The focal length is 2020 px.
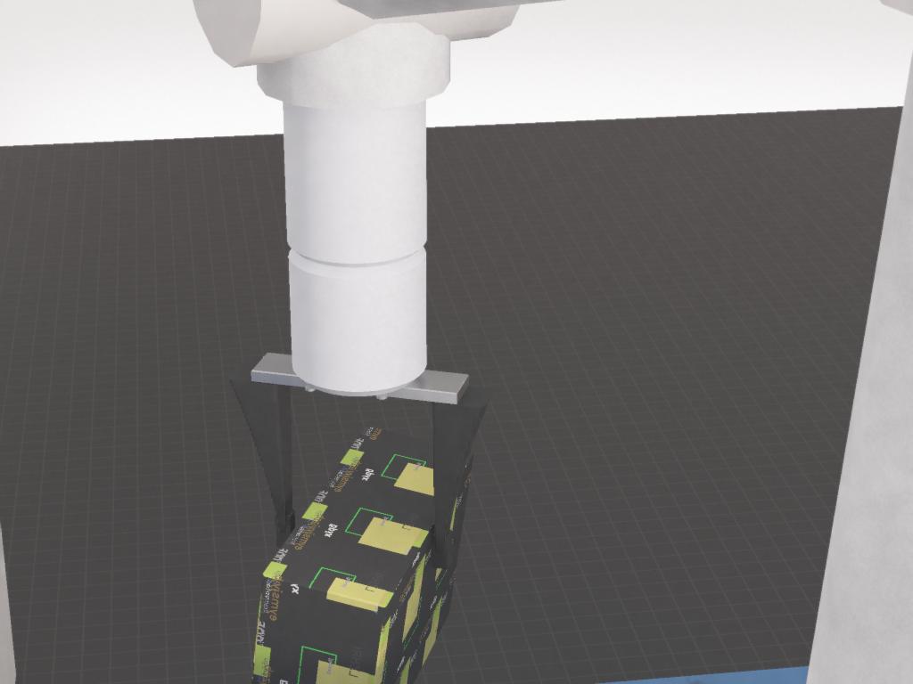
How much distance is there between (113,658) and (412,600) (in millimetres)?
1764

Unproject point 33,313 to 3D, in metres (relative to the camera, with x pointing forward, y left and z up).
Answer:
(3.716, 0.779, 0.052)

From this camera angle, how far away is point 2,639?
8.009 ft

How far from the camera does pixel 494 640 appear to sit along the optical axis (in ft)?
8.778

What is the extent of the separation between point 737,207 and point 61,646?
6.742 feet

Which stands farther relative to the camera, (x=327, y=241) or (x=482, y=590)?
(x=482, y=590)

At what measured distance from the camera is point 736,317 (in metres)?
3.699

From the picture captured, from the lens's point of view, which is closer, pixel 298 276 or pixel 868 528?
pixel 868 528

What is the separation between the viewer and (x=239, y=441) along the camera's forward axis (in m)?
3.227

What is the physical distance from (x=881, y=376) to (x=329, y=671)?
1.564 ft

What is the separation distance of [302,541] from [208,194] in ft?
11.346

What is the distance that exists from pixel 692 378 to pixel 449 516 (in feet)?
8.299

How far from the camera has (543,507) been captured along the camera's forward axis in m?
3.021

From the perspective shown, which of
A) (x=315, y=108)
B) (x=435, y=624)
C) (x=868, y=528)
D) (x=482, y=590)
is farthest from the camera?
(x=482, y=590)

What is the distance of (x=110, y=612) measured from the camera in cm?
274.3

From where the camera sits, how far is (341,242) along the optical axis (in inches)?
34.57

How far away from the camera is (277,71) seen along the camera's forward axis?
2.792 ft

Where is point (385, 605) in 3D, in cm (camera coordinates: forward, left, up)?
(88.9, 3.1, -11.6)

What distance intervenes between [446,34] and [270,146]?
12.532ft

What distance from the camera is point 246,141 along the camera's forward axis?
467.6cm

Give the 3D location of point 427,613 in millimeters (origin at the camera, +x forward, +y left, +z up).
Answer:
(1001, 14, -135)

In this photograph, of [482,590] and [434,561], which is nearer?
[434,561]

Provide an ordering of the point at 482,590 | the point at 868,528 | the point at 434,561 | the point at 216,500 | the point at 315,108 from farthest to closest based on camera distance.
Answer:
the point at 216,500 > the point at 482,590 > the point at 434,561 > the point at 315,108 > the point at 868,528
